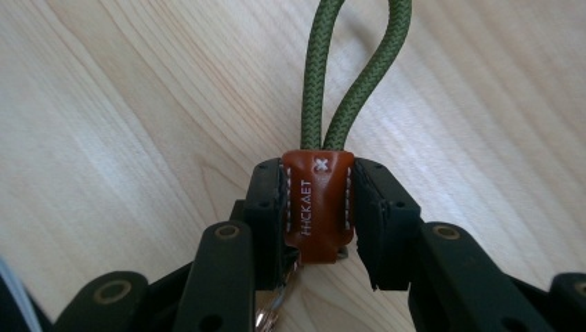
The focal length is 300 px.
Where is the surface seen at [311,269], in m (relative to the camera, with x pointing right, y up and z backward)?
(0.008, -0.045, -0.131)

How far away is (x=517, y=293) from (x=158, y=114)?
5.25 inches

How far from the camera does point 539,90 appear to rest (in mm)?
126

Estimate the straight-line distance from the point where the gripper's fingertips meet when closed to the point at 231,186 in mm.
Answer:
40

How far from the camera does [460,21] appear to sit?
0.412 ft

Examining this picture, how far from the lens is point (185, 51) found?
0.425 feet

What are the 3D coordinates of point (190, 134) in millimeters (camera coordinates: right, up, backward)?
(-45, 13, -131)

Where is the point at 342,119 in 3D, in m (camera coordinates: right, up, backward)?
(0.016, 0.015, -0.095)

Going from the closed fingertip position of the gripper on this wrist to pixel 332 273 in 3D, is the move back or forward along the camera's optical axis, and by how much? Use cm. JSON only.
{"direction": "forward", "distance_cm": 1.9}

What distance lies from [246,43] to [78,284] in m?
0.131

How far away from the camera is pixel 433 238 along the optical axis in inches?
2.67

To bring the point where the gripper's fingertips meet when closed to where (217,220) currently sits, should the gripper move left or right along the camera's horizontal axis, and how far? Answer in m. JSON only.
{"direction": "left", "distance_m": 0.042}

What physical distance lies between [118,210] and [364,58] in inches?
4.98

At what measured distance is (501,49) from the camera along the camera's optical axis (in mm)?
125

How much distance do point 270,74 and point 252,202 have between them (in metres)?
0.071

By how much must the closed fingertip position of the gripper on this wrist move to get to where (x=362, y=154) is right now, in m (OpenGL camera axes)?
(0.021, 0.011, -0.017)

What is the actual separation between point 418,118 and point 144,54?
0.121 metres

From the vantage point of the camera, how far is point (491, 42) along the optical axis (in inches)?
4.94

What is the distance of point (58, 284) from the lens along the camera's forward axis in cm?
13.5

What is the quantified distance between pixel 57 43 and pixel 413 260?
164 millimetres

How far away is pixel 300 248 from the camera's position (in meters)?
0.094

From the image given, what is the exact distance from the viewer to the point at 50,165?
0.133 m
